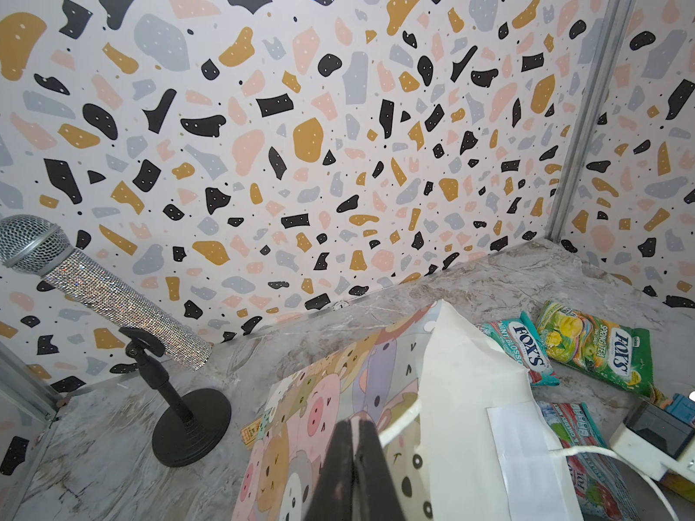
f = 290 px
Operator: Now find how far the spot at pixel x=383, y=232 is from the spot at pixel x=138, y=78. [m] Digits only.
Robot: 0.456
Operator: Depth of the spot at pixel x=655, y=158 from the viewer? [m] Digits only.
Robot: 0.560
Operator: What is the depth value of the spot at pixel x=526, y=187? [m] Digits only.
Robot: 0.704
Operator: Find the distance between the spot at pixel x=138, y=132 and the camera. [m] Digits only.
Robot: 0.434
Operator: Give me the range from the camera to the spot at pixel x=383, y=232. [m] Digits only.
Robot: 0.641
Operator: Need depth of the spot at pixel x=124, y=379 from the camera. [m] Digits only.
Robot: 0.581
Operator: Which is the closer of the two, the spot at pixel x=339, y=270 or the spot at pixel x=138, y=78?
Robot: spot at pixel x=138, y=78
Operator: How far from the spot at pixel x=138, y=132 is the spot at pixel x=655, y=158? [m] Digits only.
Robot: 0.915
